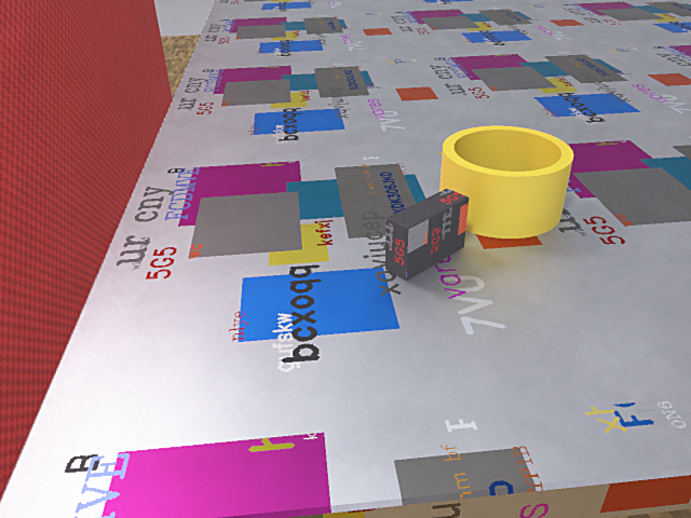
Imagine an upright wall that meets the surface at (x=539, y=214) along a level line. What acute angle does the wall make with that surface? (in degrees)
0
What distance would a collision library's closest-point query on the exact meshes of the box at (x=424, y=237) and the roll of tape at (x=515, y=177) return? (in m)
0.019
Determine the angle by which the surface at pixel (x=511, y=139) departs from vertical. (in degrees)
0
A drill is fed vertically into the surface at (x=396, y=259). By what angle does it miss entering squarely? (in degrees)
90
